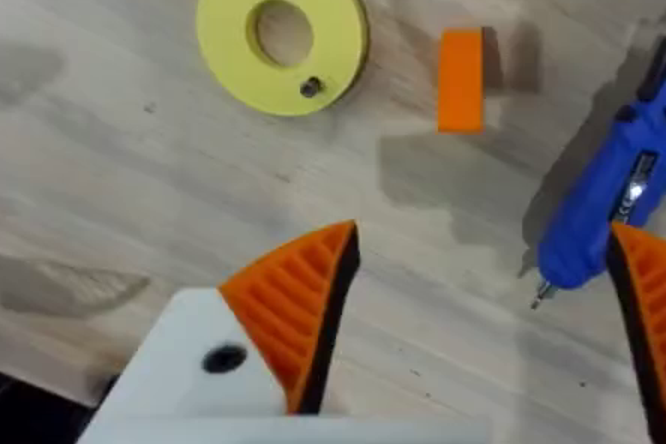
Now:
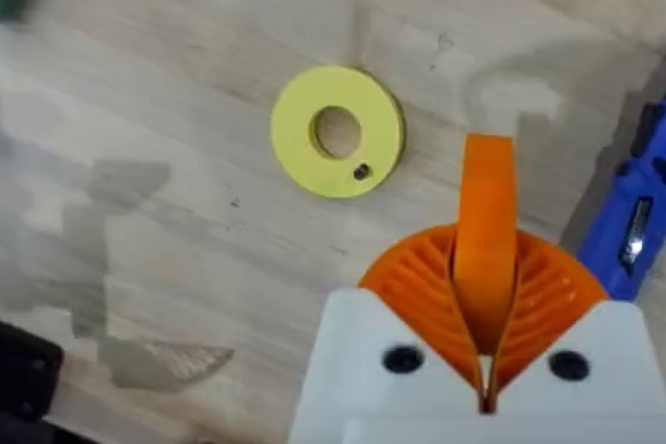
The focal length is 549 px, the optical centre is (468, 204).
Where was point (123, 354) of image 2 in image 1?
[12, 274]
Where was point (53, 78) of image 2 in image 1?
out of view
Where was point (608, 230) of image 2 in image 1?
[600, 182]
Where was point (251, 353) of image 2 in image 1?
[171, 283]
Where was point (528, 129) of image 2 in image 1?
[518, 52]
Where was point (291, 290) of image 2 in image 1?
[221, 218]
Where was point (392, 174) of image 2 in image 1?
[349, 93]
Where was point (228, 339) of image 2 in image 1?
[143, 267]
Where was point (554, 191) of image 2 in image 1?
[540, 130]
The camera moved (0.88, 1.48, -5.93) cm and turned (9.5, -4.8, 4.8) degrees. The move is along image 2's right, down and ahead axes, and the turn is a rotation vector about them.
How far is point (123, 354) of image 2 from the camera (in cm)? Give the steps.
In image 1: (12, 274)
Lens distortion: small
With the camera's turn undone = (12, 274) rotated by (-9.5, 4.8, -4.8) degrees = (80, 398)
Parallax in y = 398 - 354 = 44 px
Pixels from centre = 398 - 204 = 194 px
Depth = (focal length * move down - pixels from centre * move ahead) / parallax = (549 * 1.48 - 194 * (-5.93)) / 44 = (812.52 - (-1150.42)) / 44 = 1962.94 / 44 = 44.6 cm
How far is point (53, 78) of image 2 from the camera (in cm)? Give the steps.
In image 1: out of view, so can't triangulate
Depth by eye ≈ 39.3 cm
